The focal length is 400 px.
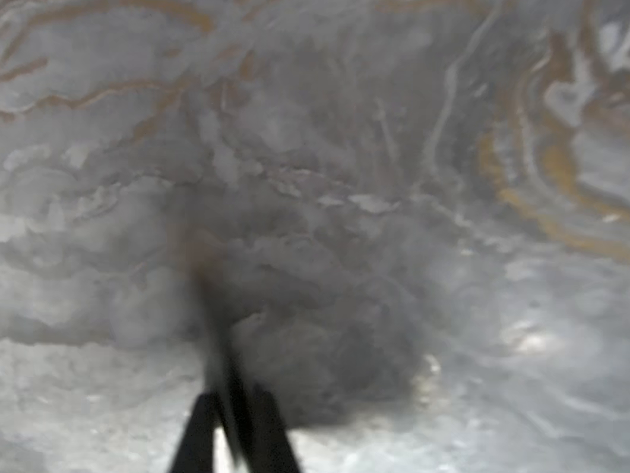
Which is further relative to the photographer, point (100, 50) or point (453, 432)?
point (453, 432)

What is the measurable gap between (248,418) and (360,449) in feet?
0.078

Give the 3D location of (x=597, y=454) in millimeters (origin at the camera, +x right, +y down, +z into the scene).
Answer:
(52, 38, 92)

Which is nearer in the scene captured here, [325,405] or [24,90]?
[24,90]

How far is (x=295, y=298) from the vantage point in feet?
0.264

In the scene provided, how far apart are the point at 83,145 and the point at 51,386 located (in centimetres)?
5.2

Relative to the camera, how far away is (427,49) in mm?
69

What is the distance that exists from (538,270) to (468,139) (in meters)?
0.026

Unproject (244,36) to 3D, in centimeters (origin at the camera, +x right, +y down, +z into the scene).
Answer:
(-1.3, -3.3, 6.6)

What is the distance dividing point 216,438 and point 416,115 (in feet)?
0.227

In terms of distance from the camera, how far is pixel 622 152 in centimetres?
7.6

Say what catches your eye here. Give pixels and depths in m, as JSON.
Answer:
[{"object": "thin dark stick", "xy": [215, 324], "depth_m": 0.081}]

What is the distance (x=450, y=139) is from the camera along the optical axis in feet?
0.241

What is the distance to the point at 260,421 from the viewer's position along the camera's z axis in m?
0.085

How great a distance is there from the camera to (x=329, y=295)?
0.265 feet

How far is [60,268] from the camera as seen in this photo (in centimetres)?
7.7

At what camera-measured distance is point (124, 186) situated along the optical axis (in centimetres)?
7.3
